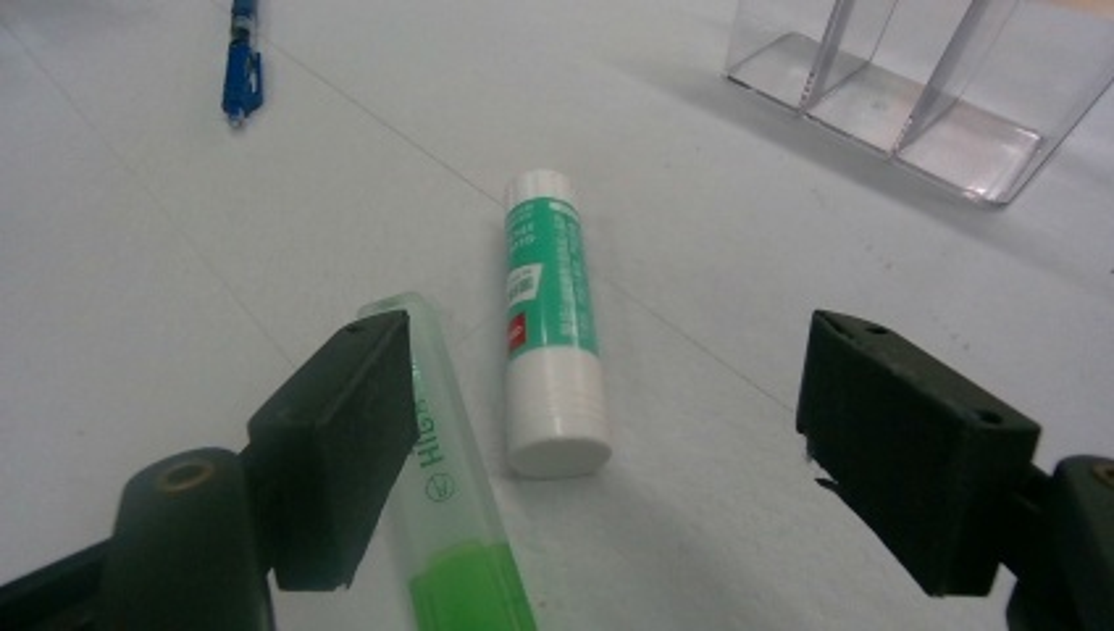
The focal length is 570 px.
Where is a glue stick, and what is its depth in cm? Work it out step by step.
Pixel: (553, 322)
Endpoints: (507, 325), (594, 321)
Apparent span = sqrt((594 - 507)^2 + (325 - 321)^2) = 87 px
Physical span: about 2.4 cm
Distance from the camera = focal length * physical span / apparent span = 570 * 2.4 / 87 = 15.7 cm
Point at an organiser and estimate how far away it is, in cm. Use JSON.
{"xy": [907, 90], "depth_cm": 22.2}
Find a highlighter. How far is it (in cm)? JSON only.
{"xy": [453, 524], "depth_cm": 13.2}
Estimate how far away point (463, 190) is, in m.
0.22
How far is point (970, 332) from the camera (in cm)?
17.5
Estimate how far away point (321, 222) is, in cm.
21.4
